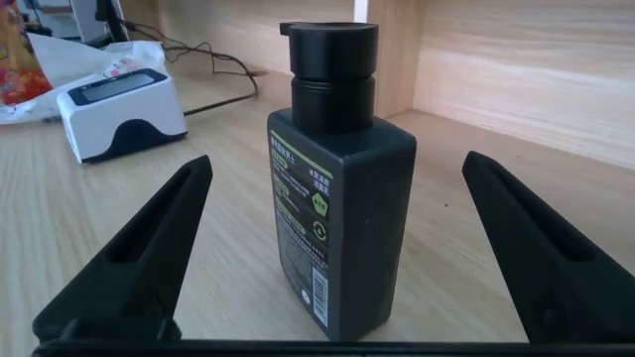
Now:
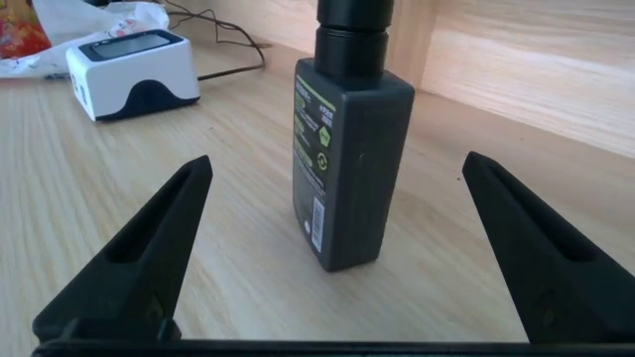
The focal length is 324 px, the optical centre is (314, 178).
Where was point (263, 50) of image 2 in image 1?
[257, 78]
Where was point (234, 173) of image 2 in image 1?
[213, 211]
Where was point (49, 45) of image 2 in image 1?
[49, 88]
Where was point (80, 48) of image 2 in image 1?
[69, 92]
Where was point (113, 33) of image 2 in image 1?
[108, 73]
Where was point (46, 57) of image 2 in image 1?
[42, 101]
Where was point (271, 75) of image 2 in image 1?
[263, 104]
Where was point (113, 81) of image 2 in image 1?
[98, 123]
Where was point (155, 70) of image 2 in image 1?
[140, 110]
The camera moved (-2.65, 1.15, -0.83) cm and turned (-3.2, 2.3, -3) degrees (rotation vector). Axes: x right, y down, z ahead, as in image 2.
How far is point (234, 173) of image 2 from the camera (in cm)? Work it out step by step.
In image 1: (213, 211)
Lens distortion: small
With the camera's turn undone = (213, 211) rotated by (3.2, -2.3, 3) degrees = (198, 187)
Shift in x = 198 - 234 = -36 px
Pixels from centre = 198 - 314 = -116 px
Depth = (focal length * move right - pixels from centre * move ahead) / shift = (324 * (-2.65) - (-116) * (-0.83)) / (-36) = (-858.6 - 96.28) / (-36) = -954.88 / (-36) = 26.5 cm
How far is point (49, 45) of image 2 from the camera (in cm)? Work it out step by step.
In image 1: (49, 88)
Lens distortion: small
With the camera's turn undone = (49, 88) rotated by (3.2, -2.3, 3) degrees = (27, 50)
Shift in x = 27 - 49 = -22 px
Pixels from centre = 27 - 314 = -287 px
Depth = (focal length * move right - pixels from centre * move ahead) / shift = (324 * (-2.65) - (-287) * (-0.83)) / (-22) = (-858.6 - 238.21) / (-22) = -1096.81 / (-22) = 49.9 cm
